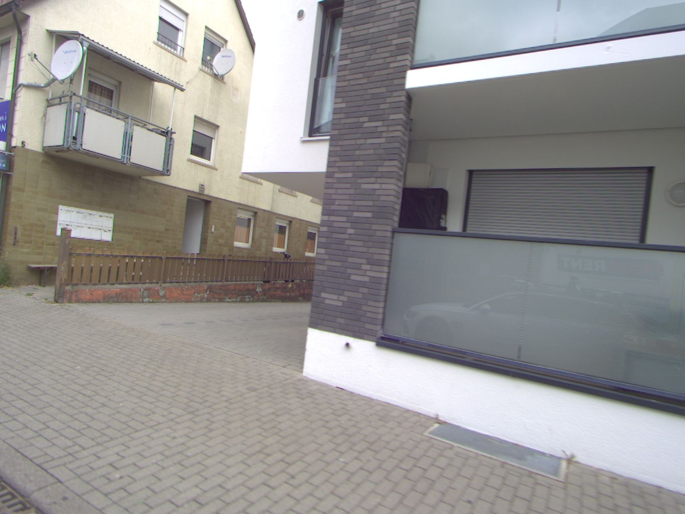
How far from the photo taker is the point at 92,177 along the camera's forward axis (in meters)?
10.6

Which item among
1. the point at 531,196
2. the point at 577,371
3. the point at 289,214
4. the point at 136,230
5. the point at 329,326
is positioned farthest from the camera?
the point at 289,214

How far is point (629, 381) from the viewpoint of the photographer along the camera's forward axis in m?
3.51

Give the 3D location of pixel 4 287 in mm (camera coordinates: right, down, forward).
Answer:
(-7295, 634, 9020)

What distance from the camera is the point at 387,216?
4596 millimetres

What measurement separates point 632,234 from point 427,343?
9.60 feet

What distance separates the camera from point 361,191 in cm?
479

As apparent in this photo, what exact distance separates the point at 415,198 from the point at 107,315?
5.79 metres

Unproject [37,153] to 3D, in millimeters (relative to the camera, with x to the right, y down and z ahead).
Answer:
(-6878, -2235, 9508)

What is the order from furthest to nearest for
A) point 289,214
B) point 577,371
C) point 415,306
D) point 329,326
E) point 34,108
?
point 289,214, point 34,108, point 329,326, point 415,306, point 577,371

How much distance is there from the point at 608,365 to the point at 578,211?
2440mm

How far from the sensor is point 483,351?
416 centimetres

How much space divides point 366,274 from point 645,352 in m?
2.60

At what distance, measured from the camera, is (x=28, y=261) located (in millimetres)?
9473

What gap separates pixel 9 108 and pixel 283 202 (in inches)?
366

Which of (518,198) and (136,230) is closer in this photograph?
(518,198)

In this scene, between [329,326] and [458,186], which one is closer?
[329,326]

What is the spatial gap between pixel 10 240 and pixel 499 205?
9980mm

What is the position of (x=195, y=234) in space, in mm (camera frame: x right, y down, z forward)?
(-5048, -736, 14448)

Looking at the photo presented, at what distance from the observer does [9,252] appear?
9143 millimetres

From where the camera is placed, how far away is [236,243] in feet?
50.4

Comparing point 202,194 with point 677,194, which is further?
point 202,194

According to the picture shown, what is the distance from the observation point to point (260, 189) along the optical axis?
15.8 m
